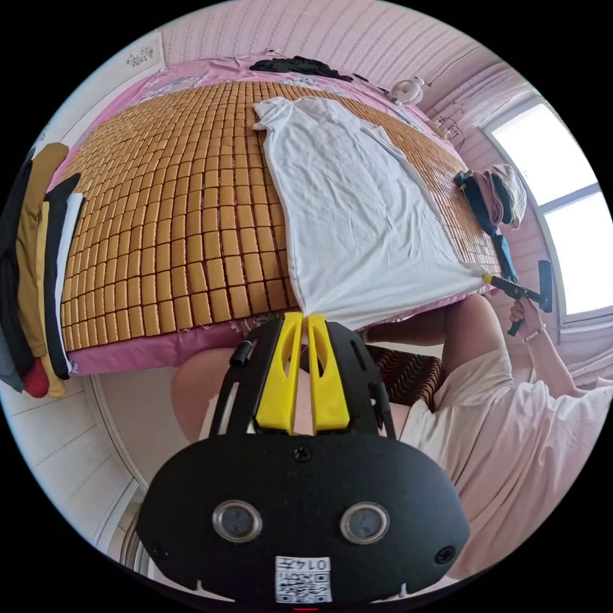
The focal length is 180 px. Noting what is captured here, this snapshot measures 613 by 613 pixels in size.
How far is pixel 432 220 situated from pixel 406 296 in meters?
0.292

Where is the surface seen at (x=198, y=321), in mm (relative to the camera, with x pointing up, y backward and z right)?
(-11, -216, -147)

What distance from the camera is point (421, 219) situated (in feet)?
1.268

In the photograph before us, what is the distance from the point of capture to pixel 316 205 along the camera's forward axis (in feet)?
0.941

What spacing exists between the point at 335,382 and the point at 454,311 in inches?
24.98

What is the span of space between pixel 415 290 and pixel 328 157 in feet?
1.161

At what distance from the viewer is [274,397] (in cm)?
6.9

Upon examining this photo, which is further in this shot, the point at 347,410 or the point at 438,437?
the point at 438,437

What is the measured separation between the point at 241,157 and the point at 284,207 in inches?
6.03

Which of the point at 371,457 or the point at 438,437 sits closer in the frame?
the point at 371,457

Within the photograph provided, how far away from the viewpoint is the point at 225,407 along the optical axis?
0.064 metres

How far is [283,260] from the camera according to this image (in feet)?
0.859

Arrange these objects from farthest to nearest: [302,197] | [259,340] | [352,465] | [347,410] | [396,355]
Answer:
[396,355], [302,197], [259,340], [347,410], [352,465]

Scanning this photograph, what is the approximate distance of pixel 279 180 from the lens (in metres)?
0.266

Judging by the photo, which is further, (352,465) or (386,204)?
(386,204)

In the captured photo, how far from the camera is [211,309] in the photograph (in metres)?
0.224

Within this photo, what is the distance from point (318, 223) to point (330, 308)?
0.480 feet

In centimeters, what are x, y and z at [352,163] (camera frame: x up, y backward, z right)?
(35.6, -33.5, 10.6)

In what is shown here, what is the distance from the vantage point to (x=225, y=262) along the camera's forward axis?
9.13 inches

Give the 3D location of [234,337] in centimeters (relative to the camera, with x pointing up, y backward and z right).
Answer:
(-3.4, -24.2, -10.5)

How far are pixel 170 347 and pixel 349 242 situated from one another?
33.3cm

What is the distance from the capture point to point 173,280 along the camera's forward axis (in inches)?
8.26

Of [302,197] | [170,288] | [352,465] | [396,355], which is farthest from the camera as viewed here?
[396,355]
